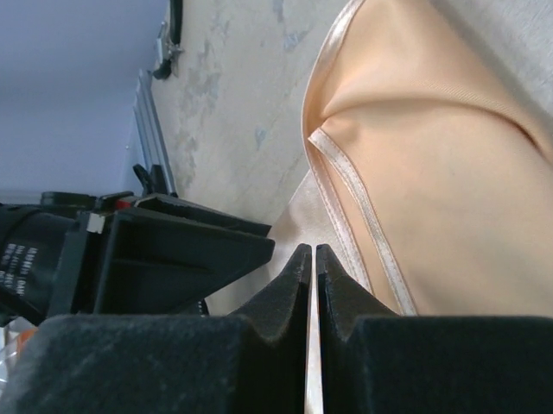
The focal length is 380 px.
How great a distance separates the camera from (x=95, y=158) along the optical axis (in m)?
0.715

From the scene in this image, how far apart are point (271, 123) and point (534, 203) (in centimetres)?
18.3

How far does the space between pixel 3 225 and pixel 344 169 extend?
0.180 metres

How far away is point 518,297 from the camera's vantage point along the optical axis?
0.381 ft

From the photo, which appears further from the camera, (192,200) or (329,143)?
(192,200)

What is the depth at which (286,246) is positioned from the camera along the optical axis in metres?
0.235

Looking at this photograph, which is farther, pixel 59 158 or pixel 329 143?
pixel 59 158

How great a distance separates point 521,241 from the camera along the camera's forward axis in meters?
0.114

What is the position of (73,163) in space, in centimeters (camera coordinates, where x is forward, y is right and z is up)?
(71.0, -36.0, 7.7)

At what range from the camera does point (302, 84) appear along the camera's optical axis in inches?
8.99

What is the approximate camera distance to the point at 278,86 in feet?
0.833

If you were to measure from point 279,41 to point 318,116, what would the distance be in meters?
0.085

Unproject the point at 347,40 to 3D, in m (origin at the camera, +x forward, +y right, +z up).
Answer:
(0.170, 0.033, 0.076)

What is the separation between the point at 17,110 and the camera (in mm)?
605

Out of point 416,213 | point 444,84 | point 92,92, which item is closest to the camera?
point 444,84

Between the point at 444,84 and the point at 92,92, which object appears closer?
the point at 444,84

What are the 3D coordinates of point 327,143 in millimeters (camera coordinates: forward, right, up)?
(192, 26, 33)

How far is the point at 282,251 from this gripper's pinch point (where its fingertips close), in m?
0.094

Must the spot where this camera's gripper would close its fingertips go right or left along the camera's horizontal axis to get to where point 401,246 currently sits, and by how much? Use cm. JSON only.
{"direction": "right", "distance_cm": 4.1}

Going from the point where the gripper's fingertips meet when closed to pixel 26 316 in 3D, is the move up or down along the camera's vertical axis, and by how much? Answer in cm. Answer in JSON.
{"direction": "down", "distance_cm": 3.9}

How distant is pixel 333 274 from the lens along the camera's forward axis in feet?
0.345

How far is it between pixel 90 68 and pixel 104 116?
8.6 cm

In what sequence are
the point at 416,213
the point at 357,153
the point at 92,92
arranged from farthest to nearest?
the point at 92,92, the point at 357,153, the point at 416,213

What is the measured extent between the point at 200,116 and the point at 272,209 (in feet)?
0.584

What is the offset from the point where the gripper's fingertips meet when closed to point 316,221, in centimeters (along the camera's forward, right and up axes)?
(6.6, 0.9, 1.0)

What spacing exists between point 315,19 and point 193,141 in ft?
0.740

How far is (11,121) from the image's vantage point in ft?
2.018
